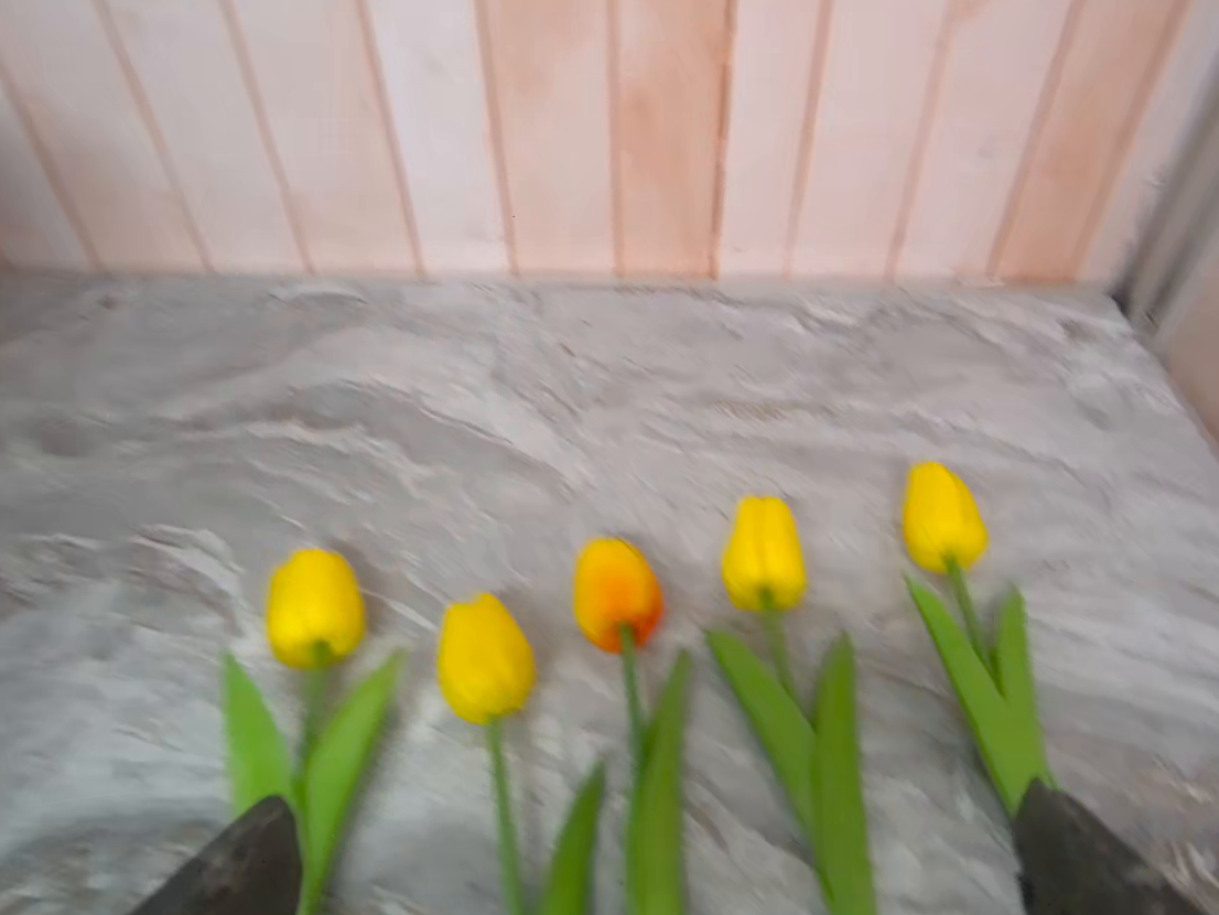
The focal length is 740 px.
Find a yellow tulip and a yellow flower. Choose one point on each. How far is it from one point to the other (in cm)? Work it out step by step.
Yellow tulip: pixel (942, 520), depth ≈ 31.4 cm
Yellow flower: pixel (317, 603), depth ≈ 28.7 cm
Difference in the image plane ≈ 25.4 cm
Depth difference = 31.4 - 28.7 = 2.7 cm
Distance = √(difference in the image plane² + depth difference²) = √(25.4² + 2.7²) = 25.5 cm
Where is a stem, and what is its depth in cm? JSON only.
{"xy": [502, 787], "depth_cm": 25.3}
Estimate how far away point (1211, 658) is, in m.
0.30
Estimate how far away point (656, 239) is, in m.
0.48
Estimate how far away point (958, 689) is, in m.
0.27
